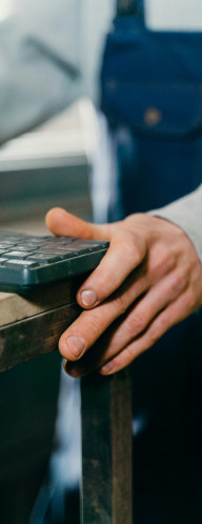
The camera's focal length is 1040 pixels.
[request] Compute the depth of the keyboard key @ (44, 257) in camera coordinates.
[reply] 70 centimetres
